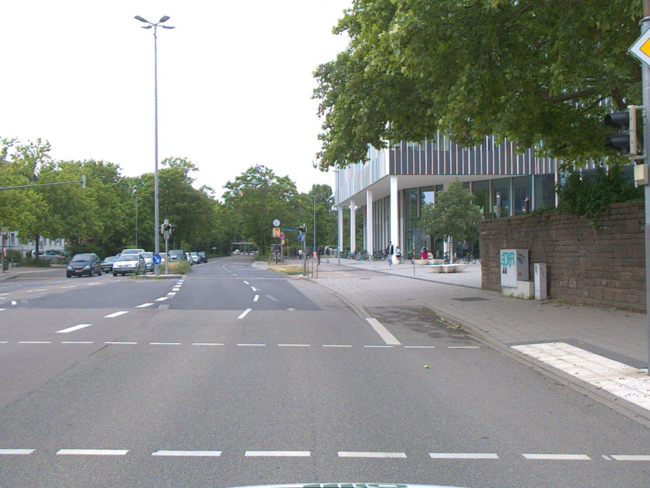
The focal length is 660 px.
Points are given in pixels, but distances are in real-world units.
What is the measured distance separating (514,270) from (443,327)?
644 cm

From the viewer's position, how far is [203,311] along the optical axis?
16.7m

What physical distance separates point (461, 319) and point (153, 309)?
7.99 meters

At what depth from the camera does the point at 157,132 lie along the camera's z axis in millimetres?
38462

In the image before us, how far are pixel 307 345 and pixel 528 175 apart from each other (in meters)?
57.9

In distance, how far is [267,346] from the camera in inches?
420

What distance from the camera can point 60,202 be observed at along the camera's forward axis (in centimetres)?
6810

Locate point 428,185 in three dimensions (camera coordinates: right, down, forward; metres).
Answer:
(11.70, -6.28, 74.10)

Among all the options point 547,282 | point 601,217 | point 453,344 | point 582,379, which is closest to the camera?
point 582,379

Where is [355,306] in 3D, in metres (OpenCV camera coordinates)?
(0.90, 1.73, 19.19)

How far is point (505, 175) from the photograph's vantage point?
6476 cm

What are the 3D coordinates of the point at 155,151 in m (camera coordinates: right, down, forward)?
(-9.94, -5.16, 38.34)

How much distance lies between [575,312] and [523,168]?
169 feet

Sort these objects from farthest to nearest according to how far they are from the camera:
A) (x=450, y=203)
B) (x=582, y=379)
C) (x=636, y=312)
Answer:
(x=450, y=203), (x=636, y=312), (x=582, y=379)

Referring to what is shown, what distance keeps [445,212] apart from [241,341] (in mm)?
37503

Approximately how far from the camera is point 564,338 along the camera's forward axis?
441 inches

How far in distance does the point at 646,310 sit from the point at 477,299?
5.31 meters

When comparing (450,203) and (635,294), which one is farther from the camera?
(450,203)

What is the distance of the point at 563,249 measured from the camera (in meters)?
17.4

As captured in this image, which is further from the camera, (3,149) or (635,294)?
(3,149)

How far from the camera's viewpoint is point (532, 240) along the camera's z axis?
19.1m

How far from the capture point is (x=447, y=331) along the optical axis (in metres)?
13.1

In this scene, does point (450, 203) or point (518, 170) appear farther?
point (518, 170)
